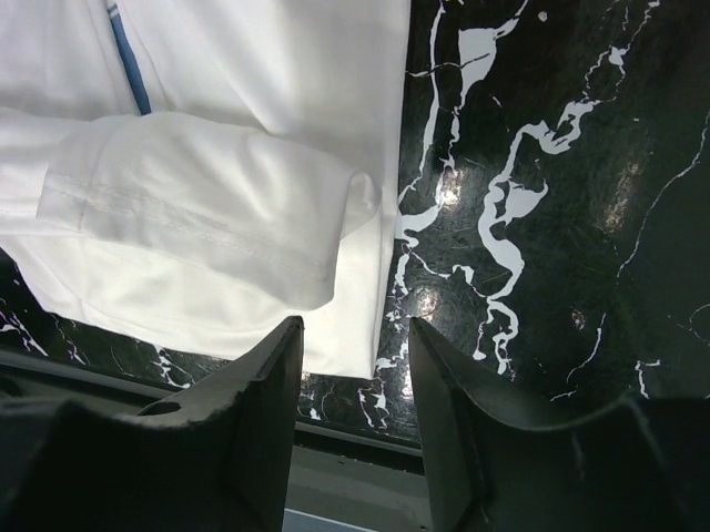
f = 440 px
Range to the shirt at 222,177? Answer: Approximately 17.0 centimeters.
Tell me the distance between the camera and the point at 446,80. Answer: Estimated at 15.9 centimeters.
From the camera's point of view, which is nearer: the point at 174,300 or the point at 30,374? Answer: The point at 174,300, I think.
